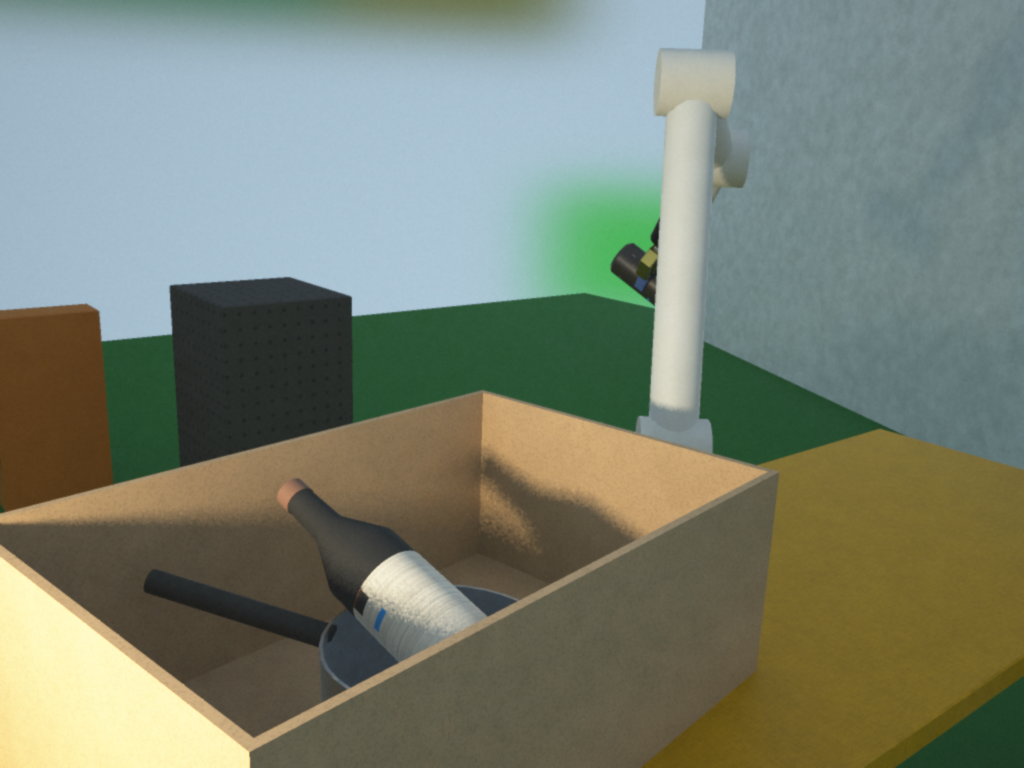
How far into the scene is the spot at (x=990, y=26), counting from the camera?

3361 mm.

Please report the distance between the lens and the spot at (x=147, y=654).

872 mm.

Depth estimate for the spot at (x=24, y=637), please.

674 mm.

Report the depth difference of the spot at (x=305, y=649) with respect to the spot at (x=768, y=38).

-3802 mm.

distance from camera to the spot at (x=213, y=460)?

890 mm.

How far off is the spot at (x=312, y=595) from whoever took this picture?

1012 mm.

